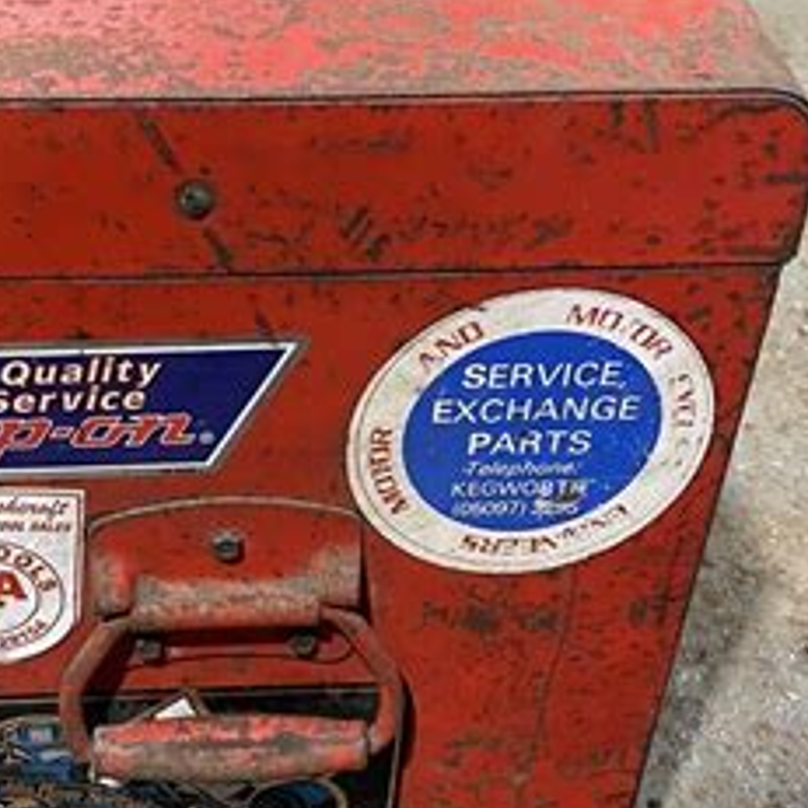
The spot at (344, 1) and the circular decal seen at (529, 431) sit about 14.3cm from each other.
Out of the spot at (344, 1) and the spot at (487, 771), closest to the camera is the spot at (344, 1).
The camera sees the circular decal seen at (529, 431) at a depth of 74.4cm.
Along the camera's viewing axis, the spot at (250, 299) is 70.7cm out.
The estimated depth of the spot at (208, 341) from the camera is 71.5cm.
